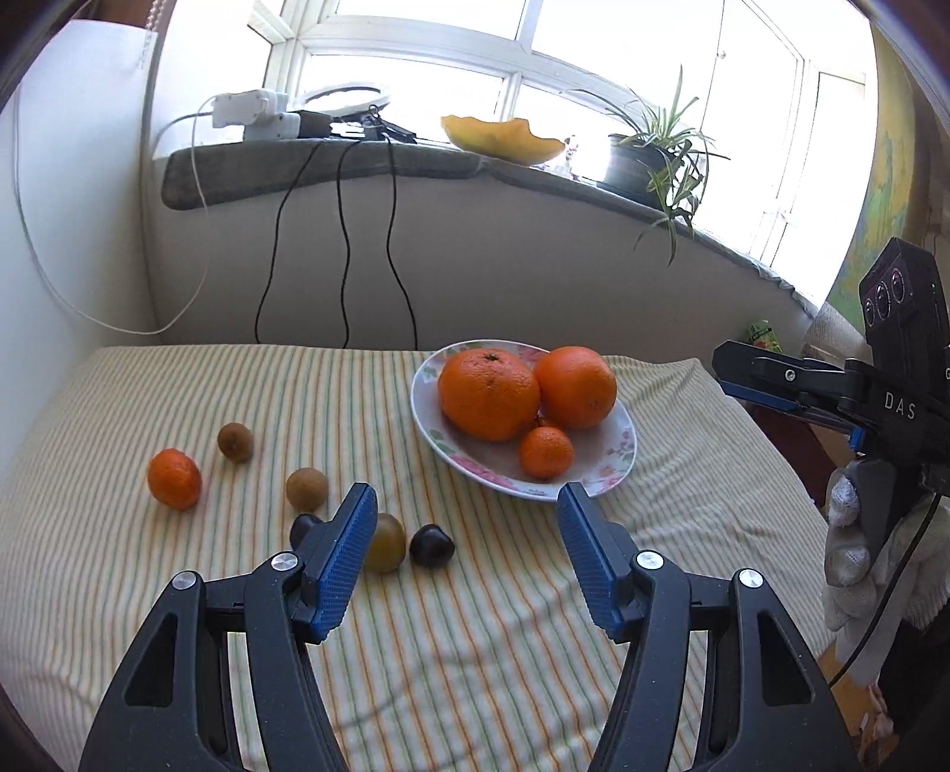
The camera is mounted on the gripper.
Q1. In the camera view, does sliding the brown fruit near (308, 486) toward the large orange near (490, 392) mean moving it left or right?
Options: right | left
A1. right

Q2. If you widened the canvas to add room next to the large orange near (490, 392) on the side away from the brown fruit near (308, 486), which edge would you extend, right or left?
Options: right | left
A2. right

